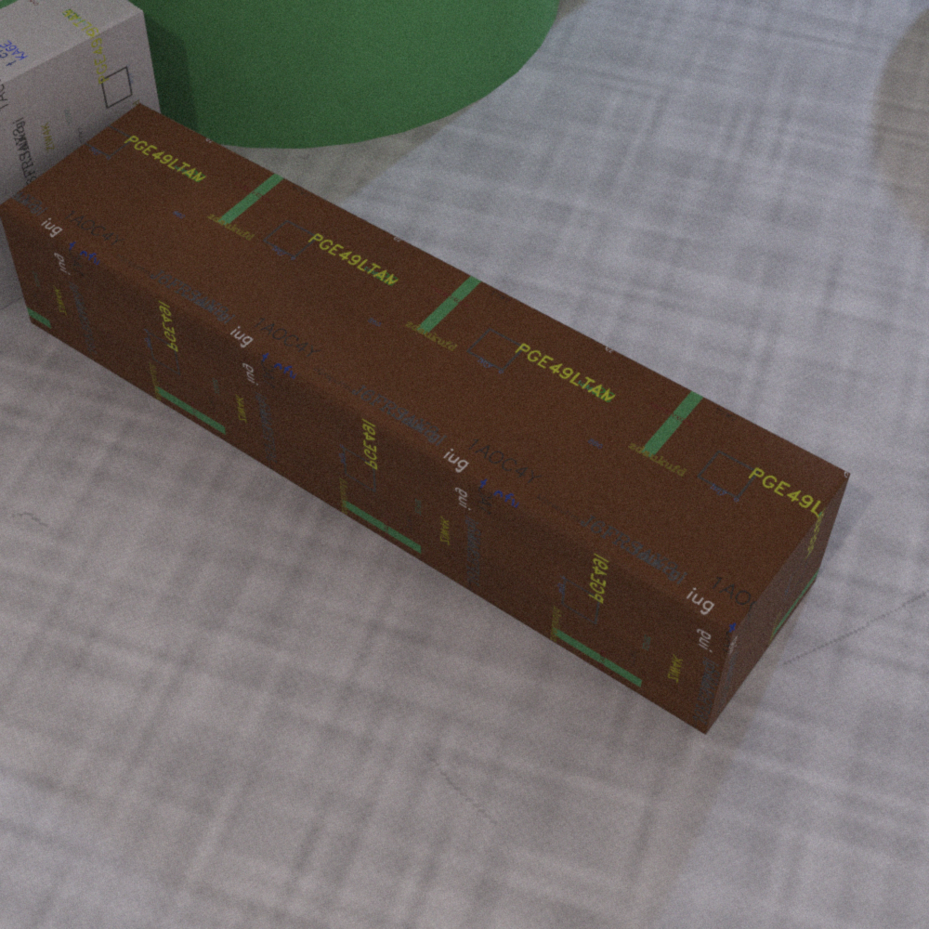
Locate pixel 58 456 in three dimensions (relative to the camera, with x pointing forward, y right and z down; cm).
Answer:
(36.8, -9.5, -0.2)

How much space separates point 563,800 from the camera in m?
0.32

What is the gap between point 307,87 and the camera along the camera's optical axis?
0.42 metres

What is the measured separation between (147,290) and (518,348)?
0.08 metres

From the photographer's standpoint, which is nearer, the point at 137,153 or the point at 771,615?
the point at 771,615

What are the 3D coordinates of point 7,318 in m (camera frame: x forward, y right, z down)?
(0.396, -0.115, -0.037)

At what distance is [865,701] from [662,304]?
12.1 cm

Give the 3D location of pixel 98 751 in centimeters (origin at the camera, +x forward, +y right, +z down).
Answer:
(32.0, -7.4, 5.8)

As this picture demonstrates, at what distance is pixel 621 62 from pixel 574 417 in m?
0.18

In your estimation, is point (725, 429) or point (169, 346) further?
point (169, 346)

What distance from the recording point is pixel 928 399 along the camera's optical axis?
38.3 centimetres

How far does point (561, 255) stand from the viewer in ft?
1.35

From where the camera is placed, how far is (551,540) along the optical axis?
1.020 feet

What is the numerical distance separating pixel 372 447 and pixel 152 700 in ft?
0.23

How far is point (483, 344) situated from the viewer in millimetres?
338

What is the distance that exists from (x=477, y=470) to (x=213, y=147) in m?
0.12

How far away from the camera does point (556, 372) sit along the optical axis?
1.092 feet

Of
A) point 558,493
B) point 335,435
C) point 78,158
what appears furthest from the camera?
point 78,158

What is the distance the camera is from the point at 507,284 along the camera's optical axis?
0.41 meters

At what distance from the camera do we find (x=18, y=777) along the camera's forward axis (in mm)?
316

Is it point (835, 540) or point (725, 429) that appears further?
point (835, 540)

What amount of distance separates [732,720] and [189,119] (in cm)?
22.5

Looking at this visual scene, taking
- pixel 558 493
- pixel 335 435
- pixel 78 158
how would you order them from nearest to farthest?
1. pixel 558 493
2. pixel 335 435
3. pixel 78 158
